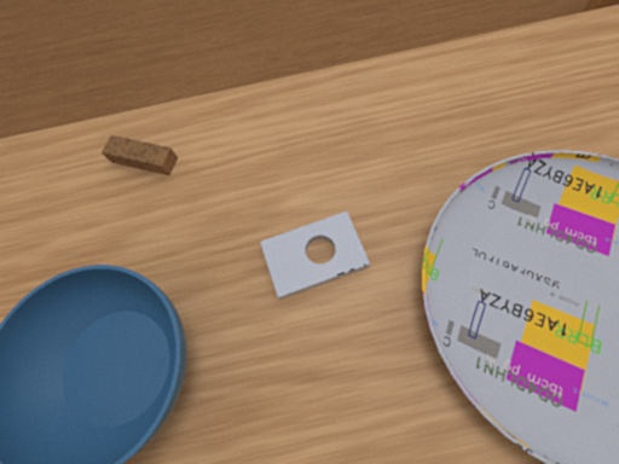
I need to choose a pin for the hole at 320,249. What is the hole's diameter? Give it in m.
Roughly 0.025 m.
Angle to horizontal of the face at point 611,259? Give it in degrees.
Roughly 0°.
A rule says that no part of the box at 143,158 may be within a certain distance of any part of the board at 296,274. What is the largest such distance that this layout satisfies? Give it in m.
Roughly 0.118 m.
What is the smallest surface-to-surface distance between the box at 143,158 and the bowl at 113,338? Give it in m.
Roughly 0.105 m.
